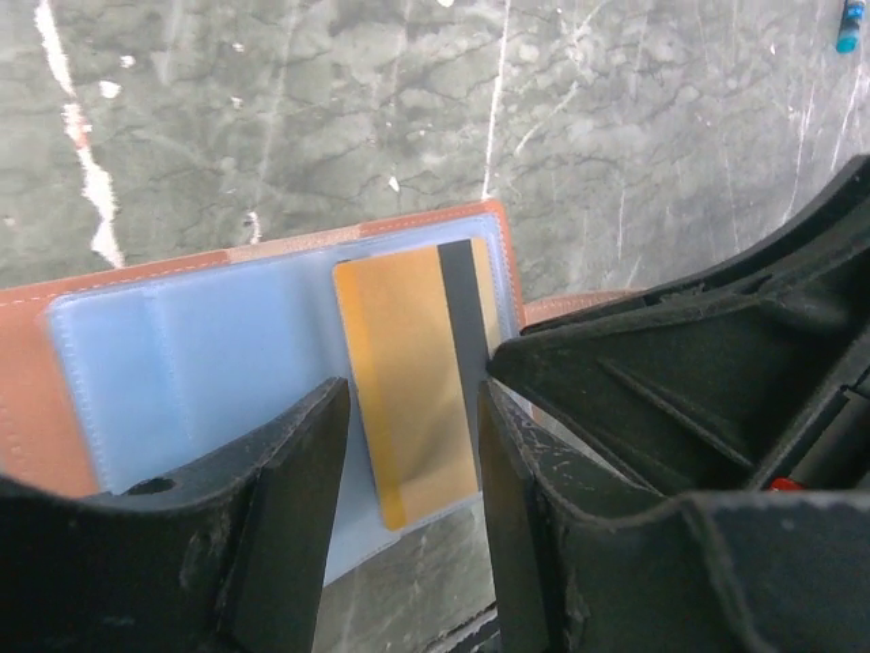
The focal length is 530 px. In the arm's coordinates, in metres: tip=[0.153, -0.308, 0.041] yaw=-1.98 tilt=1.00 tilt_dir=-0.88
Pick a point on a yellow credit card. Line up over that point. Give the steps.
Yellow credit card: pixel (418, 309)
Going straight down, the gripper lands at: (405, 390)
Gap right in the image ≈ 0.004 m
Gap up in the image ≈ 0.024 m
Image right, in the arm's axes = (cos(yaw), sin(yaw)) = (cos(-1.98), sin(-1.98)) = (-0.398, -0.917)
Image up, in the arm's axes = (-sin(yaw), cos(yaw)) = (0.917, -0.398)
Move = gap right * image right + gap up * image up = 0.004 * (-0.398, -0.917) + 0.024 * (0.917, -0.398) = (0.020, -0.013) m
Target = tip + move = (0.153, -0.308) + (0.020, -0.013) = (0.173, -0.321) m
Length of the move = sqrt(0.020^2 + (-0.013)^2) = 0.024 m
Lined up before the move (within 0.02 m)? 0.024 >= 0.02, so no
